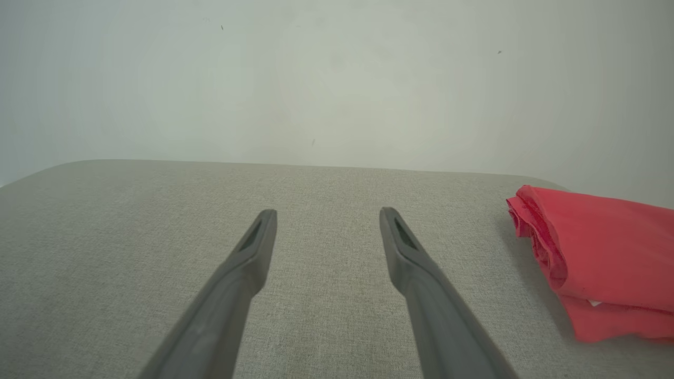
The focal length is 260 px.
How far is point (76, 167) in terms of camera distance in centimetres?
47.7

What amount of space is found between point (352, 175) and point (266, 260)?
14.31 inches

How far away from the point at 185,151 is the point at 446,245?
68.5cm

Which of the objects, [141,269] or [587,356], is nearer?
[587,356]

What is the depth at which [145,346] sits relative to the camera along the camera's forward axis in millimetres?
192

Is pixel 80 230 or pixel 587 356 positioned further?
pixel 80 230

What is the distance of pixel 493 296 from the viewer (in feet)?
0.743

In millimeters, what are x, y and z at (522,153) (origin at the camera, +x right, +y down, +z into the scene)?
(430, -130, 597)

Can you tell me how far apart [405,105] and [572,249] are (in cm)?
45.9

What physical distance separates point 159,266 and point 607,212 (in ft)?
1.458

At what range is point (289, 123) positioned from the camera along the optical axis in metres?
0.620

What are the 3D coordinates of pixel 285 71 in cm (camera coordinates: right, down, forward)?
(-11.5, -30.4, 56.5)

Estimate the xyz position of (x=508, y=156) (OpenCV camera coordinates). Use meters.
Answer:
(0.402, -0.126, 0.602)

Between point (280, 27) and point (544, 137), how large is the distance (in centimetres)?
62.3

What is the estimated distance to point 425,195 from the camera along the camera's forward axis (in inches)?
14.90

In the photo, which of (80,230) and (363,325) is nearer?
(363,325)

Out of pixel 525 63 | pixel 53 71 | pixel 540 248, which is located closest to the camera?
pixel 540 248

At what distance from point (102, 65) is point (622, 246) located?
0.967m

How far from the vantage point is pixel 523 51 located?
498 mm

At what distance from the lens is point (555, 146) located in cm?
57.9

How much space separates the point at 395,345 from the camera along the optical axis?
194mm

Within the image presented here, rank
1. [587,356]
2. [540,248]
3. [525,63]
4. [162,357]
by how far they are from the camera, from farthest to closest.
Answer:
[525,63]
[540,248]
[587,356]
[162,357]

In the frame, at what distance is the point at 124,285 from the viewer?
0.234 metres
